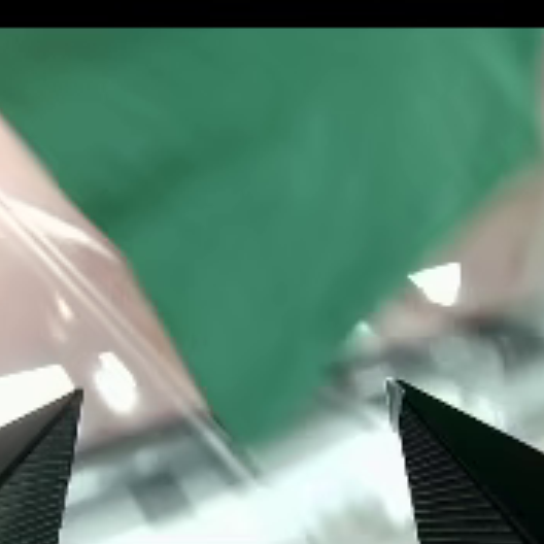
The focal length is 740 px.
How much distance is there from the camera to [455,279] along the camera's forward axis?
350mm

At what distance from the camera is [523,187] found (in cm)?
34.8

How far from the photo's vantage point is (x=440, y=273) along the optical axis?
0.339 metres

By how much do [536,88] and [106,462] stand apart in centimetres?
22.9

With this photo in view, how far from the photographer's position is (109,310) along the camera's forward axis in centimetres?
23.4

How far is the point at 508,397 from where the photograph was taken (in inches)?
17.26

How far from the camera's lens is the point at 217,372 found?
0.911 feet

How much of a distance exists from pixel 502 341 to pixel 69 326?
10.16 inches

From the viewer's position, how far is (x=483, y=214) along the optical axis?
0.338m

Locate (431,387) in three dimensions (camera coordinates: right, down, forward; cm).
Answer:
(8.1, 5.9, 37.9)

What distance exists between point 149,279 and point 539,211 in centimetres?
21.6

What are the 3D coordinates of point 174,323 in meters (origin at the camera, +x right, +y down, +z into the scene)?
(-0.033, 0.018, 0.253)

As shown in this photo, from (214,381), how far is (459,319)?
0.144 metres

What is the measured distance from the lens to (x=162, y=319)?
249 millimetres

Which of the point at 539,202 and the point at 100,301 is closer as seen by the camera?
the point at 100,301

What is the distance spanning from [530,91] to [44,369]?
22.4 centimetres

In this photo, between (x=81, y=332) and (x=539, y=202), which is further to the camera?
(x=539, y=202)

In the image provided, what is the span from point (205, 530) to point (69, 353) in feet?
0.422

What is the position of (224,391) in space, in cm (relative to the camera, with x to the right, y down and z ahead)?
(-1.8, 4.6, 28.5)

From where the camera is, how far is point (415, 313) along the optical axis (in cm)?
34.2
